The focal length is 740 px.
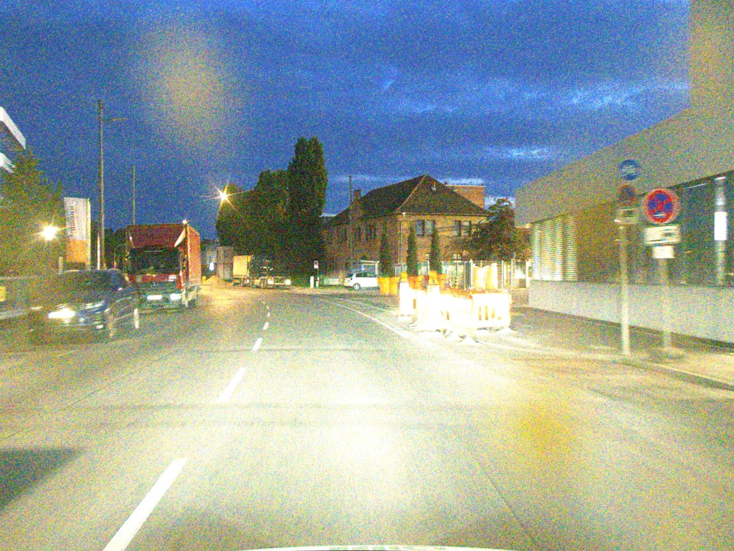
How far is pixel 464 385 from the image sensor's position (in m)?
10.5

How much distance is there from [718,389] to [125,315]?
14564 mm

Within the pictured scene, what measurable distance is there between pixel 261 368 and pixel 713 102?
37.7ft

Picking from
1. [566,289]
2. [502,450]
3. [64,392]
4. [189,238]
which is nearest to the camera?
[502,450]

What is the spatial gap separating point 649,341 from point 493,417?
10030 millimetres

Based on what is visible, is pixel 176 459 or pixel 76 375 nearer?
pixel 176 459

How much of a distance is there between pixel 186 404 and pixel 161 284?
21.9m

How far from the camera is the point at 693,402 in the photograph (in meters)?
9.18

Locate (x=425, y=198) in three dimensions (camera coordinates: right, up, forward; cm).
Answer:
(565, 714, 7252)

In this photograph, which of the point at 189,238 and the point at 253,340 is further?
the point at 189,238

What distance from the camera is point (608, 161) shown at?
893 inches

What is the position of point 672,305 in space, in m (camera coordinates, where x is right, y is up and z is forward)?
(7.53, -0.70, 18.49)

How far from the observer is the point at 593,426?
776cm

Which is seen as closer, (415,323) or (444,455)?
(444,455)

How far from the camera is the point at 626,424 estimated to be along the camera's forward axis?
7.88 metres

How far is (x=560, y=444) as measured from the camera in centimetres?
690

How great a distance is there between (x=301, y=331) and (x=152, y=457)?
44.5 ft

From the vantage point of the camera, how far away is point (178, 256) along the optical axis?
31.3 m

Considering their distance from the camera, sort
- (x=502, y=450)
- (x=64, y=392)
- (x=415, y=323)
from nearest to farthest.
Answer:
(x=502, y=450) < (x=64, y=392) < (x=415, y=323)

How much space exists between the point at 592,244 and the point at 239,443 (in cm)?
1965

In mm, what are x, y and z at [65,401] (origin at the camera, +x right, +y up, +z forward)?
(-3762, -1502, 9174)

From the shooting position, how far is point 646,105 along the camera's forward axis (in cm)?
1316

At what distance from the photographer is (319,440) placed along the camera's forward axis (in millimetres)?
6906
